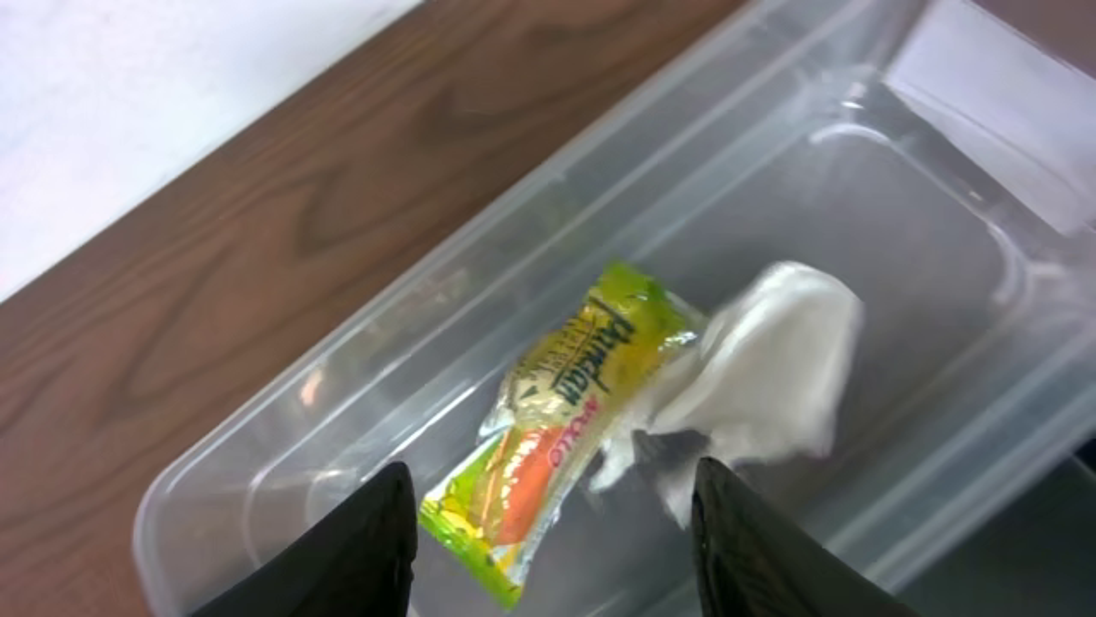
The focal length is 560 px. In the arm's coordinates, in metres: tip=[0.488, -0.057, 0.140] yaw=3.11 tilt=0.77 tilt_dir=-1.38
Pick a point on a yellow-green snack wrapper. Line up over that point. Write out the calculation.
Yellow-green snack wrapper: pixel (584, 369)
Where the gripper would land: (613, 499)
Error right in the picture ≈ -0.007 m
Error up in the picture ≈ 0.047 m
Picture right, in the arm's axes = (cos(yaw), sin(yaw)) = (cos(3.11), sin(3.11)) = (-1.000, 0.032)
Picture up, in the arm's axes = (-sin(yaw), cos(yaw)) = (-0.032, -1.000)
Move = error right × picture right + error up × picture up = -0.007 × (-1.000, 0.032) + 0.047 × (-0.032, -1.000) = (0.005, -0.047) m
Goal = tip + move = (0.488, -0.057) + (0.005, -0.047) = (0.493, -0.104) m
Length of the move = √(0.005² + (-0.047)²) = 0.047 m
Lined up to begin with (within 0.02 m)? 0.047 ≥ 0.02, so no
